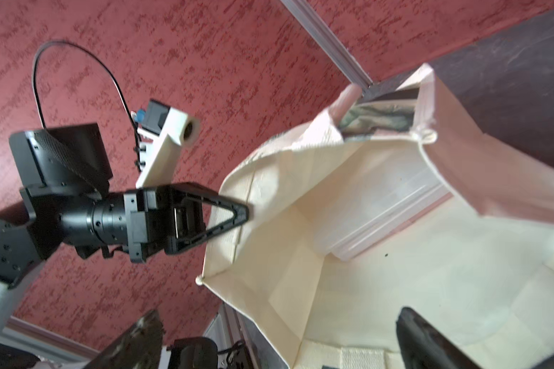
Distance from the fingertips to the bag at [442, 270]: 266 mm.
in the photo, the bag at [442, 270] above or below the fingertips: Above.
